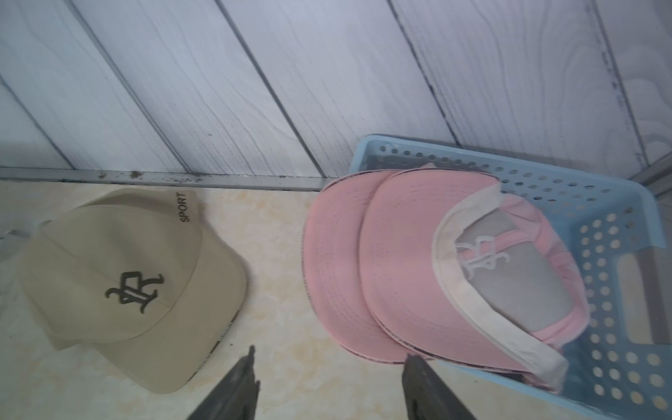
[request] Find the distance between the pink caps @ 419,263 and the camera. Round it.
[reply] 0.22 m
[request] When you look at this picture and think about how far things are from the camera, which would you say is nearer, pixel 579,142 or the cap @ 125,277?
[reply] the cap @ 125,277
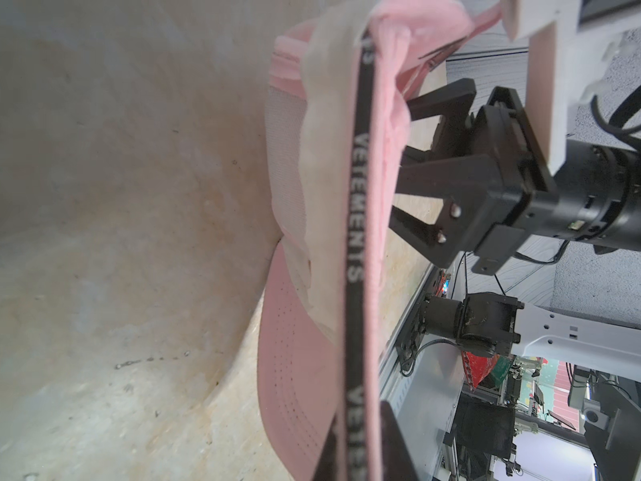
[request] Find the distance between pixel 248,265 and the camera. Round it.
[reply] 0.20 m
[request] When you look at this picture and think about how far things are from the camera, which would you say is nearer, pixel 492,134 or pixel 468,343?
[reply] pixel 492,134
